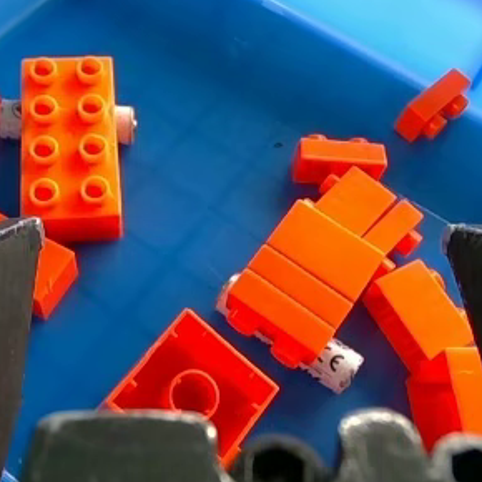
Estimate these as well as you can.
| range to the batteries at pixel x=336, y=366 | 185 millimetres |
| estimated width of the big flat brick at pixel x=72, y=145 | 29 millimetres |
